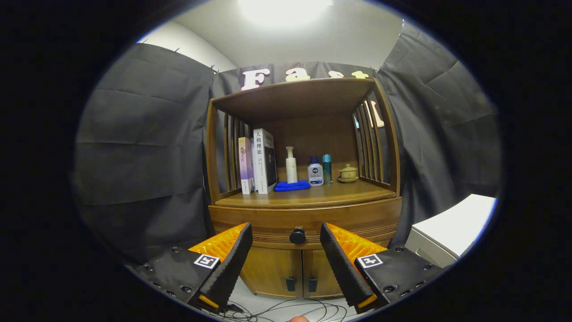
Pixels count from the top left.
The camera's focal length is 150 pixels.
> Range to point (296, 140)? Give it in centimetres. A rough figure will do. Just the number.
71
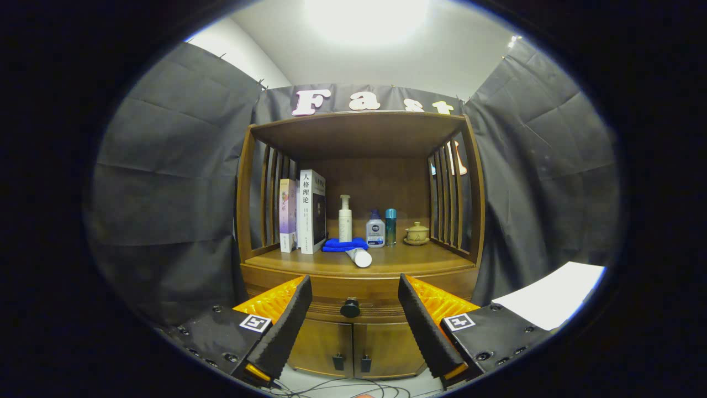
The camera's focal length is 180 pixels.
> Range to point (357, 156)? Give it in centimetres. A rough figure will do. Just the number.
67
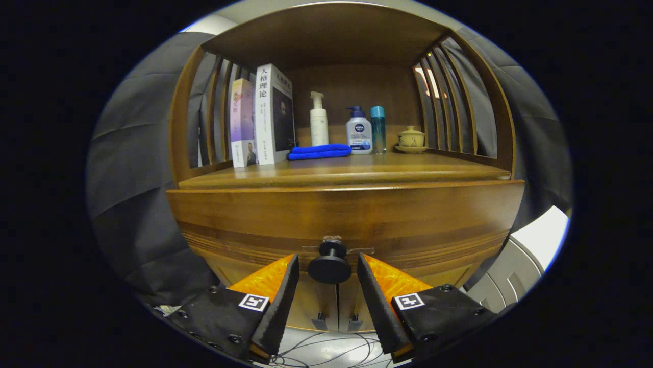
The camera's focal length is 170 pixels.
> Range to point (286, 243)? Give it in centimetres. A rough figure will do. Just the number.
16
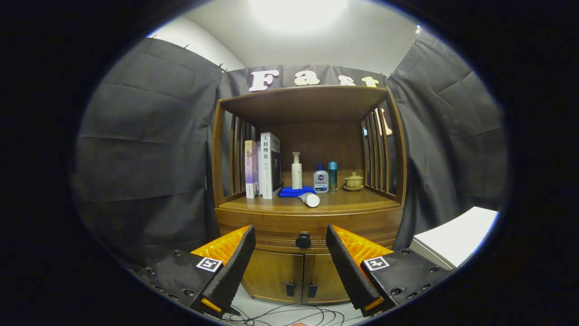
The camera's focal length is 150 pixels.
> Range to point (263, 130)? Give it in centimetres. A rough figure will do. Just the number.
74
